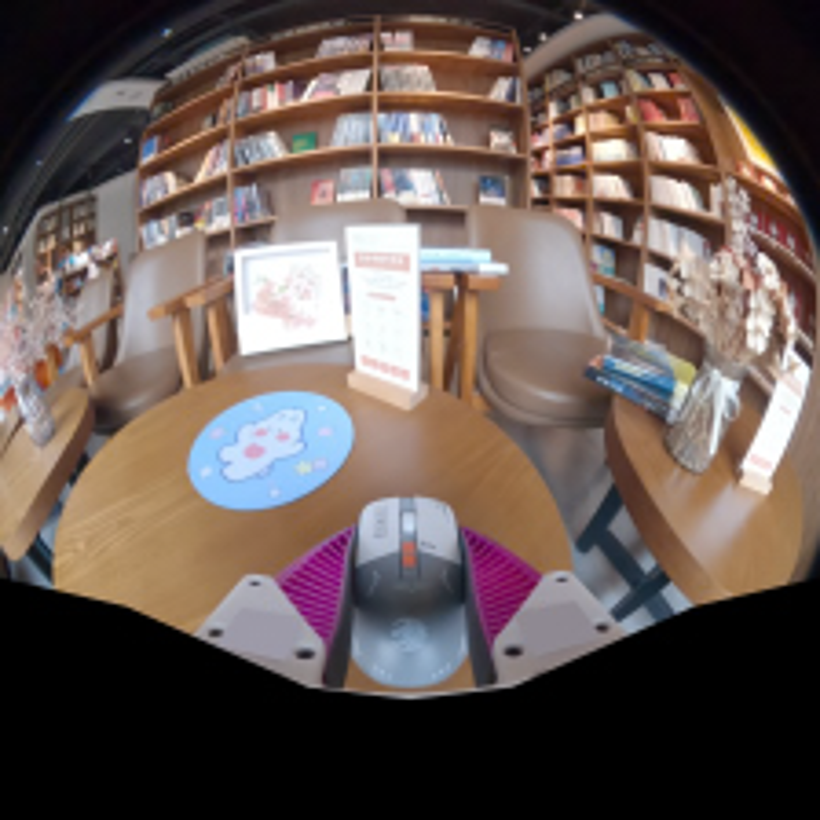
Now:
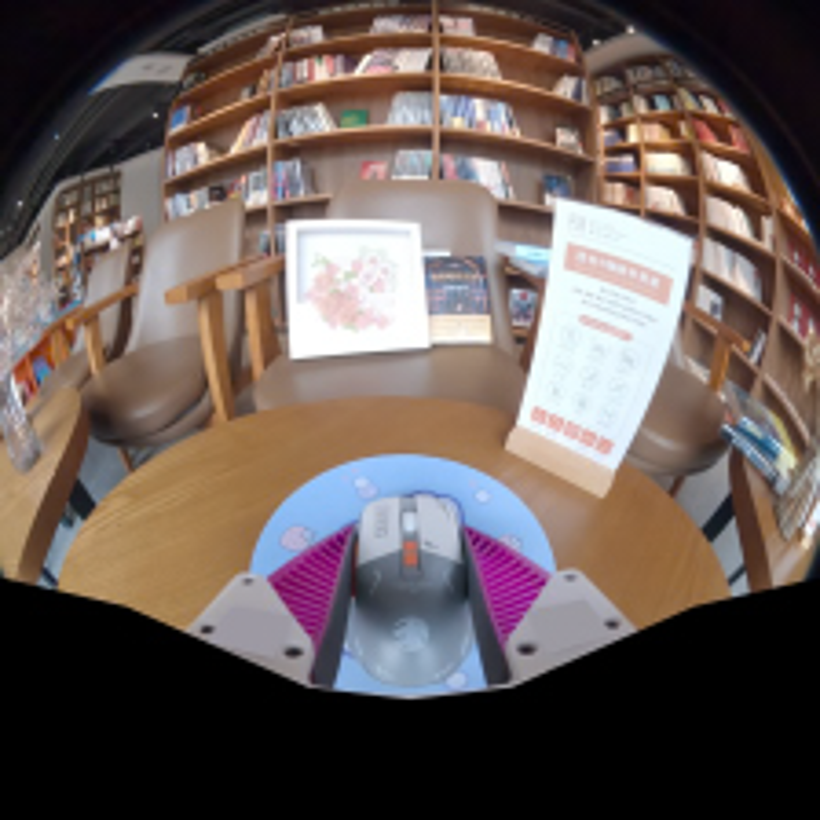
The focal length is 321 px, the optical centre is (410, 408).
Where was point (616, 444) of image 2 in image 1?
[410, 371]
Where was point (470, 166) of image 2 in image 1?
[407, 177]
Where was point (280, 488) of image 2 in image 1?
[214, 414]
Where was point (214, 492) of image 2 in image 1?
[179, 421]
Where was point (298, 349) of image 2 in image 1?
[246, 348]
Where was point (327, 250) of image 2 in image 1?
[266, 271]
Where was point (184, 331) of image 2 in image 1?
[163, 342]
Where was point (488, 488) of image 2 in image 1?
[328, 406]
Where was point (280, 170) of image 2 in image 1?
[239, 195]
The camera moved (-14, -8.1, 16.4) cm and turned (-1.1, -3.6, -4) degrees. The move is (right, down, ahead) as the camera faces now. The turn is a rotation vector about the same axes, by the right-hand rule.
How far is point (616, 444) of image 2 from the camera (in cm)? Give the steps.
Same point in image 1: (410, 371)
Lens distortion: too large to triangulate
Depth by eye ≈ 22.1 cm
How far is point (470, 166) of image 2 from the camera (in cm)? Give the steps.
Same point in image 1: (407, 177)
Lens distortion: too large to triangulate
Depth by eye ≈ 122.6 cm
